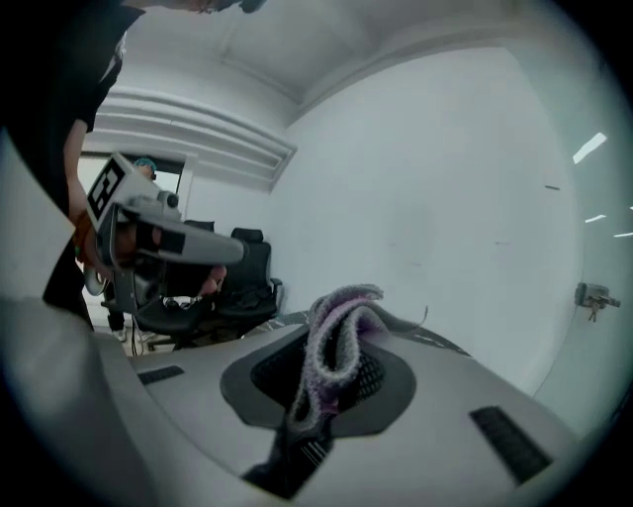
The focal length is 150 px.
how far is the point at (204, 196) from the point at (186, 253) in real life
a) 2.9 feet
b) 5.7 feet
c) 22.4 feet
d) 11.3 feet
b
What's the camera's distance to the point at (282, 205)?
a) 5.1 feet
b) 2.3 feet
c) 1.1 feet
a
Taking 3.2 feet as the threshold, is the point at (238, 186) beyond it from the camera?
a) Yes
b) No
a
